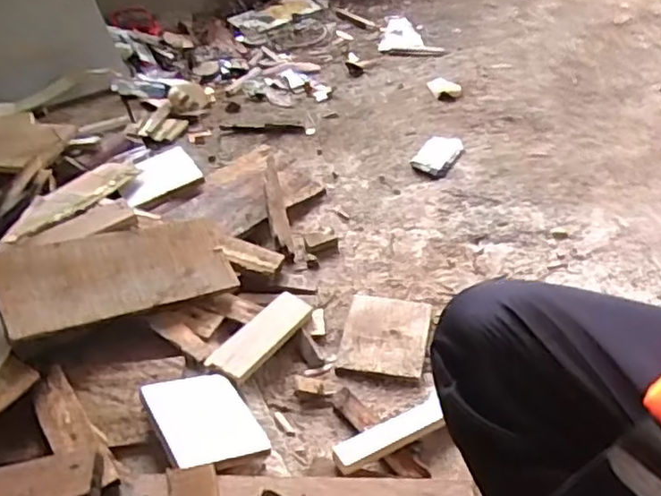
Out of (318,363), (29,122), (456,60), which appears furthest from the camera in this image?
(456,60)

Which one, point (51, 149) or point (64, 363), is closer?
point (64, 363)

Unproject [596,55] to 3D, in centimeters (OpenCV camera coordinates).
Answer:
(67.0, -48.6, 157.9)

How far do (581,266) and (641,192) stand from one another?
0.239 m

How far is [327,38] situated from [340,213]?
716mm

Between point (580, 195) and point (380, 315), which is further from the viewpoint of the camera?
point (580, 195)

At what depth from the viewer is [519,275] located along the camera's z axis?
39.79 inches

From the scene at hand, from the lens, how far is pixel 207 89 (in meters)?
1.496

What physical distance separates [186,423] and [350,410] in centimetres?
19.3

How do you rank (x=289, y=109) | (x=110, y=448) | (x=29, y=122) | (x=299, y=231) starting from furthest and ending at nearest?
(x=289, y=109) → (x=29, y=122) → (x=299, y=231) → (x=110, y=448)

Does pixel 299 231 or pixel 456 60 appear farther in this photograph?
pixel 456 60

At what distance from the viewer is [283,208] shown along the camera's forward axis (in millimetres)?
1096

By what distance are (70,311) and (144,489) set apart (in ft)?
0.837

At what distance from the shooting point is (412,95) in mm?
1453

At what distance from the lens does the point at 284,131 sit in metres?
1.346

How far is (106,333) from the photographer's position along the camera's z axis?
84.9 cm

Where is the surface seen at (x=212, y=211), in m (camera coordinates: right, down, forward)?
(-0.191, -0.059, 1.078)

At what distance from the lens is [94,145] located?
1210mm

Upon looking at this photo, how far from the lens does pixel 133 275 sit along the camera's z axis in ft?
2.880

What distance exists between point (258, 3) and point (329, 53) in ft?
0.993

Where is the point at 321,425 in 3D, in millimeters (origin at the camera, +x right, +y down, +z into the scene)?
(-10, 219, 810)

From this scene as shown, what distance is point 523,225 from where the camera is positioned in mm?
1095

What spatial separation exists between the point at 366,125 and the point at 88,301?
0.723 m
